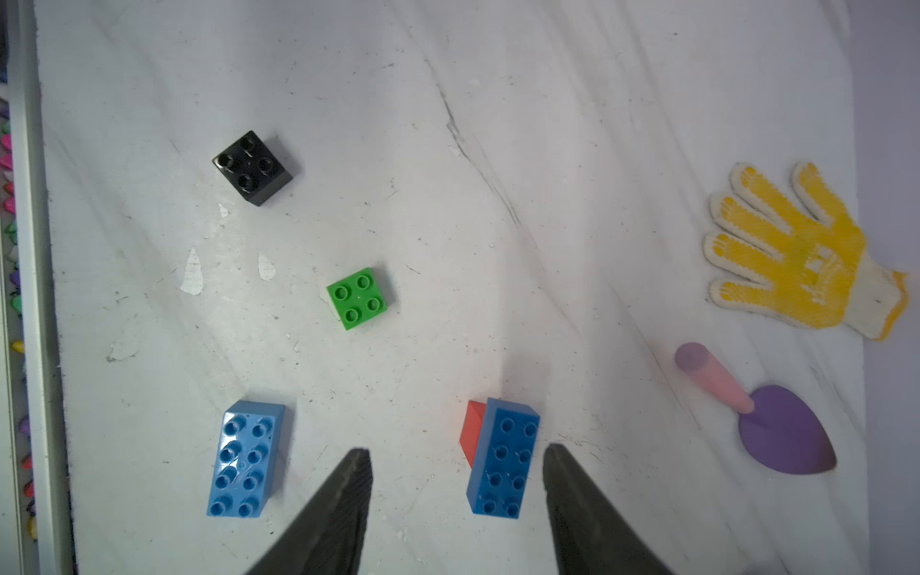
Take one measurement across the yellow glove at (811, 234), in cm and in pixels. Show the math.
Physical size ≈ 13.8 cm
Endpoints: (795, 324), (822, 179)
Apparent size = √((822 - 795)² + (324 - 179)²) = 147 px
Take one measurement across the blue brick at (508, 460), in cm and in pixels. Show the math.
Physical size ≈ 3.5 cm
Endpoints: (476, 453), (529, 465)
Apparent size = √((529 - 476)² + (465 - 453)²) = 54 px
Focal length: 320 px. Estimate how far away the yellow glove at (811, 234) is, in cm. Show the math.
Distance = focal length · physical size / apparent size = 320 · 13.8 / 147 = 30.0 cm
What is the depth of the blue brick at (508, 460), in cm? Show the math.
Distance = focal length · physical size / apparent size = 320 · 3.5 / 54 = 20.7 cm
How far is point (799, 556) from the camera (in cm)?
33.2
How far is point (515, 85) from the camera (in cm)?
26.8
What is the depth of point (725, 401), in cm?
29.2
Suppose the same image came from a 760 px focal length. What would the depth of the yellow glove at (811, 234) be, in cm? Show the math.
Distance = focal length · physical size / apparent size = 760 · 13.8 / 147 = 71.3 cm
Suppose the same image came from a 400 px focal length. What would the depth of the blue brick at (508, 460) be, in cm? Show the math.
Distance = focal length · physical size / apparent size = 400 · 3.5 / 54 = 25.9 cm
